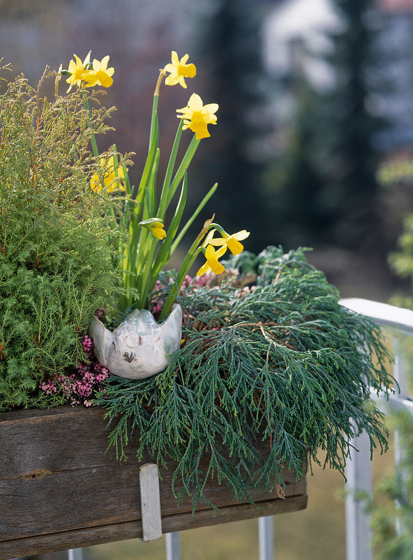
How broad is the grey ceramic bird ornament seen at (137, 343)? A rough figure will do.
My estimate is 4 in.
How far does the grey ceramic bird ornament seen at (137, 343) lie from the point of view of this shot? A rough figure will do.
The grey ceramic bird ornament seen at (137, 343) sits about 31 in away.
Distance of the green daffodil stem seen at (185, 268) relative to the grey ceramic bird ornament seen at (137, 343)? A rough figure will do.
The distance is about 5 in.
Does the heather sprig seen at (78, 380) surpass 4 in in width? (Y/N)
N
